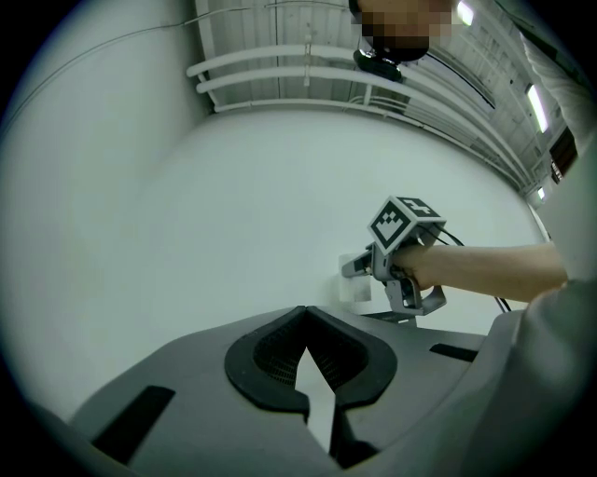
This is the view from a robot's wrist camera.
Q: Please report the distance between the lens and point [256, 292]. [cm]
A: approx. 36.3 cm
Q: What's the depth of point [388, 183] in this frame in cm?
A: approx. 57.6 cm
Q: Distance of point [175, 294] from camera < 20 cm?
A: no
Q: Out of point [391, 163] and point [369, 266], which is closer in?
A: point [369, 266]
